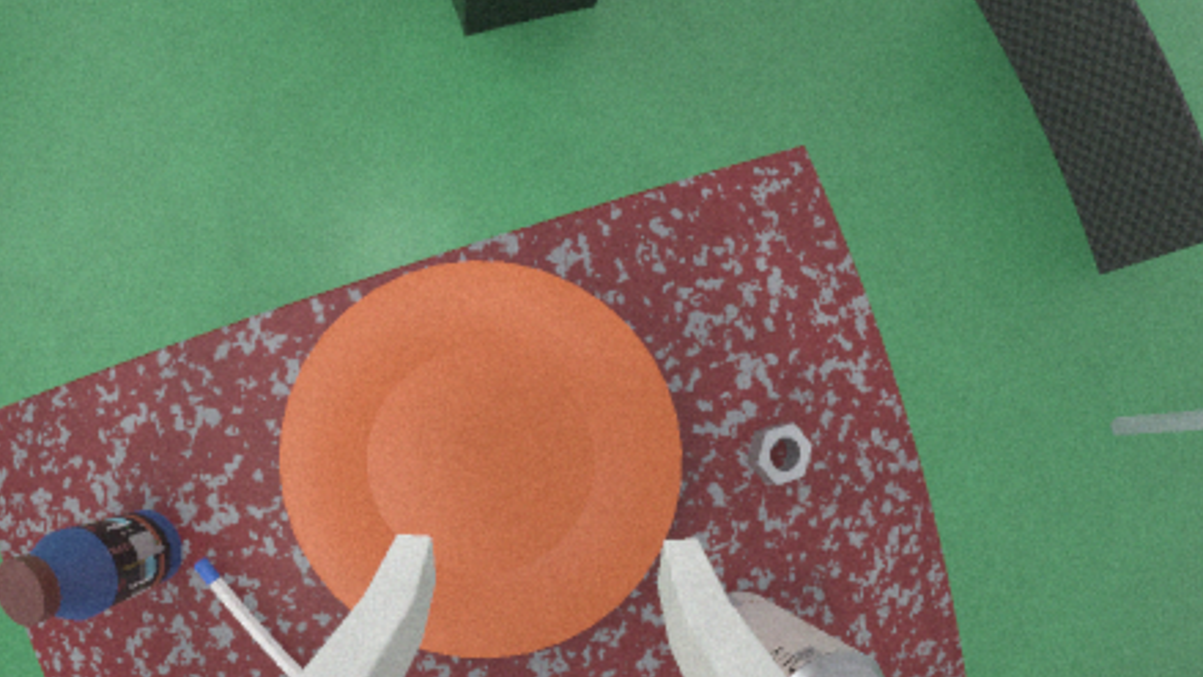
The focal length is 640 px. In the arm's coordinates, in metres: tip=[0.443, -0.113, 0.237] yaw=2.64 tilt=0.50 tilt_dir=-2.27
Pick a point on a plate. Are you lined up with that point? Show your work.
Plate: pixel (483, 453)
Where the gripper would land: (497, 461)
Gap right in the picture: about -0.007 m
Gap up in the picture: about 0.005 m
Picture right, in the arm's axes = (cos(yaw), sin(yaw)) = (cos(2.64), sin(2.64)) = (-0.877, 0.481)
Picture up, in the arm's axes = (-sin(yaw), cos(yaw)) = (-0.481, -0.877)
Move = gap right * picture right + gap up * picture up = -0.007 * (-0.877, 0.481) + 0.005 * (-0.481, -0.877) = (0.004, -0.008) m
Goal = tip + move = (0.443, -0.113) + (0.004, -0.008) = (0.447, -0.121) m
Length of the move = sqrt(0.004^2 + (-0.008)^2) = 0.009 m
Lined up (within 0.02 m)? 0.009 < 0.02, so yes
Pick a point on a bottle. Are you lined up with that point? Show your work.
Bottle: pixel (89, 568)
Where the gripper would land: (497, 461)
Gap right in the picture: about -0.188 m
Gap up in the picture: about -0.058 m
Picture right, in the arm's axes = (cos(yaw), sin(yaw)) = (cos(2.64), sin(2.64)) = (-0.877, 0.481)
Picture up, in the arm's axes = (-sin(yaw), cos(yaw)) = (-0.481, -0.877)
Move = gap right * picture right + gap up * picture up = -0.188 * (-0.877, 0.481) + (-0.058) * (-0.481, -0.877) = (0.193, -0.040) m
Goal = tip + move = (0.443, -0.113) + (0.193, -0.040) = (0.636, -0.153) m
Length of the move = sqrt(0.193^2 + (-0.040)^2) = 0.197 m
Lined up (within 0.02 m)? 0.197 >= 0.02, so no
